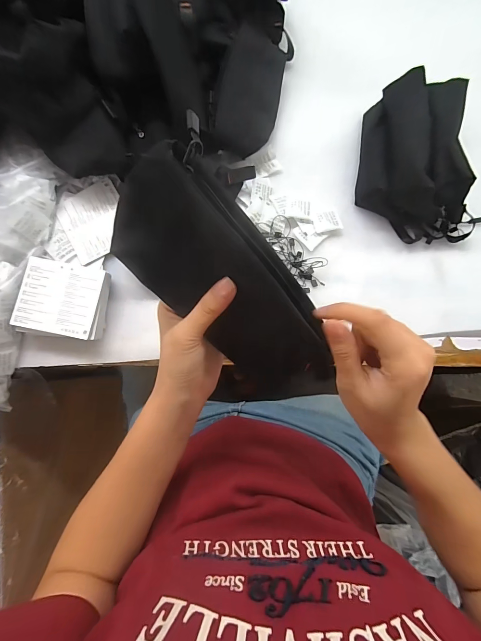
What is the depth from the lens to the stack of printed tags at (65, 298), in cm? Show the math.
Edge pixels: (17, 294), (107, 307)
Physical span across the line of sight ≈ 11.7 cm
Span in the image = √((107 − 17)² + (307 − 294)²) = 91 px
Focal length ≈ 310 px
Distance from the camera = focal length × physical span / span in the image = 310 × 11.7 / 91 = 39.9 cm
